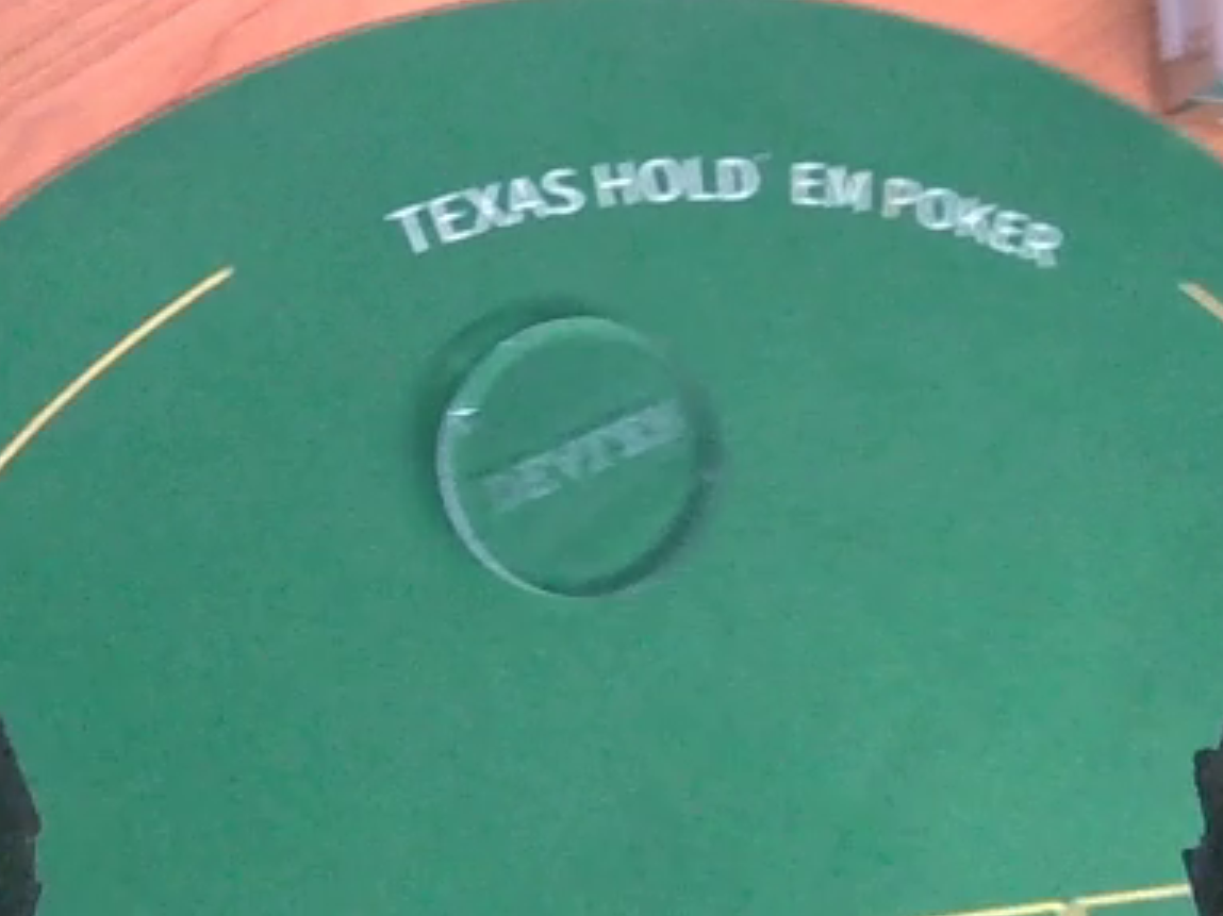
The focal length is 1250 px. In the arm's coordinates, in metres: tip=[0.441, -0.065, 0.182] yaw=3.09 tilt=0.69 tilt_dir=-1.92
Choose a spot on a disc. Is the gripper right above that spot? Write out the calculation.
Disc: at (611, 528)
Spot straight below the gripper: (409, 683)
Offset right in the image ≈ 0.043 m
Offset up in the image ≈ 0.032 m
Image right, in the arm's axes = (cos(yaw), sin(yaw)) = (cos(3.09), sin(3.09)) = (-0.999, 0.052)
Image up, in the arm's axes = (-sin(yaw), cos(yaw)) = (-0.052, -0.999)
Move = offset right * image right + offset up * image up = 0.043 * (-0.999, 0.052) + 0.032 * (-0.052, -0.999) = (-0.045, -0.030) m
Goal = tip + move = (0.441, -0.065) + (-0.045, -0.030) = (0.396, -0.095) m
Distance to move = sqrt((-0.045)^2 + (-0.030)^2) = 0.054 m
Lined up (within 0.02 m)? 0.054 >= 0.02, so no
